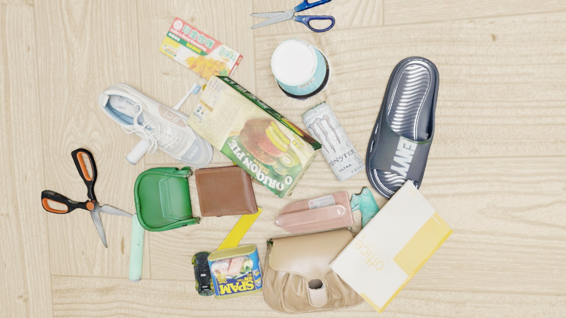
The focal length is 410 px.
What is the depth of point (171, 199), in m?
0.791
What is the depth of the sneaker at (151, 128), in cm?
78.2
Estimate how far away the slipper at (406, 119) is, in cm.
72.3
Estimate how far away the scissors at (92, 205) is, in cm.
89.1
